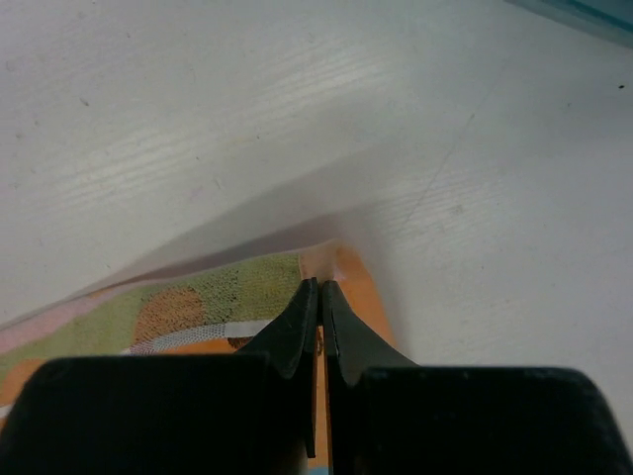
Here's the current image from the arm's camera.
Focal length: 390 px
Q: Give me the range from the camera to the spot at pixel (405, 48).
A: The spot at pixel (405, 48) sits about 0.191 m away.
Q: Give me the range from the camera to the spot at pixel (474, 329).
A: The spot at pixel (474, 329) sits about 0.240 m away.
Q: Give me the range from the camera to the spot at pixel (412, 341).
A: The spot at pixel (412, 341) sits about 0.243 m away.
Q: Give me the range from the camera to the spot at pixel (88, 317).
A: The spot at pixel (88, 317) sits about 0.238 m away.
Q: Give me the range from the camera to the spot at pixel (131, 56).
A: The spot at pixel (131, 56) sits about 0.195 m away.
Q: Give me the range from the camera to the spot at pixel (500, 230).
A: The spot at pixel (500, 230) sits about 0.219 m away.
